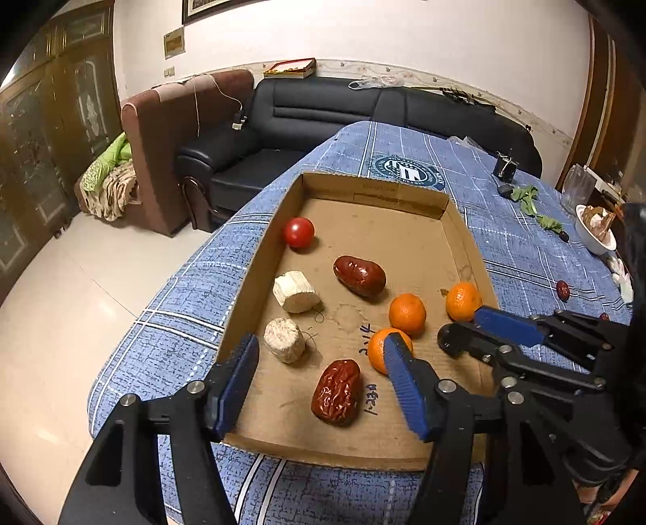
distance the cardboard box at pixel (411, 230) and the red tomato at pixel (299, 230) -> 14.1 cm.
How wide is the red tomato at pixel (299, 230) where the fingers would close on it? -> 3.0 cm.
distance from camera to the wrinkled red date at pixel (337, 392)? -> 13.6 cm.
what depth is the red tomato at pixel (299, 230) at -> 24.0 cm.
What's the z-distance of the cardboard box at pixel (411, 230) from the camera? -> 28.9 cm.
